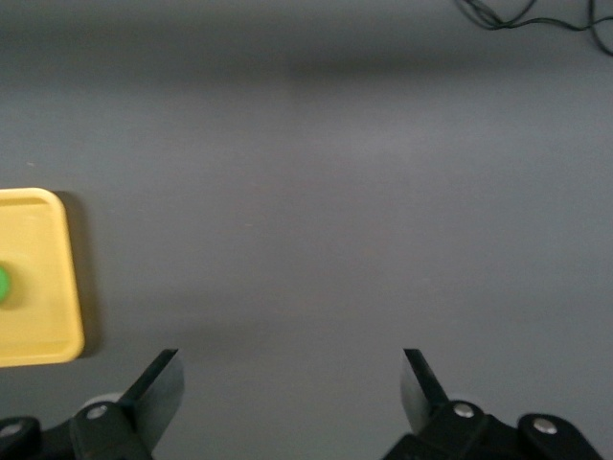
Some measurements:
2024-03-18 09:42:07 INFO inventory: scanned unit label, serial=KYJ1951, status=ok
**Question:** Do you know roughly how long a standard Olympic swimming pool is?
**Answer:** 50 metres

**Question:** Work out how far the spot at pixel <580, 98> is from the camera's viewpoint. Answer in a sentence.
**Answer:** It's roughly 55.7 centimeters from the lens.

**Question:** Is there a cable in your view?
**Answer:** Yes, there is a dark cable in view.

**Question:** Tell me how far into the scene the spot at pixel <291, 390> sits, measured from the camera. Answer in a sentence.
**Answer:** The camera is 60.1 centimeters from the spot at pixel <291, 390>.

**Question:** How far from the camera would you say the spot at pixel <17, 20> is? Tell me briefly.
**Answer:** Estimated at 52.0 centimeters.

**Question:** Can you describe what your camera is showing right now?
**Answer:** I see a plain grey surface with part of a yellow tray holding something green on the left, a dark cable at the top right, and my two black gripper fingers at the bottom.

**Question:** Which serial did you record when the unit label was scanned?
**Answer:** KYJ1951

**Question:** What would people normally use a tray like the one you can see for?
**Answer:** A tray is normally used for holding or carrying things.

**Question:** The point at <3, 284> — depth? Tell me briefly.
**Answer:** Depth: 55.3 centimeters.

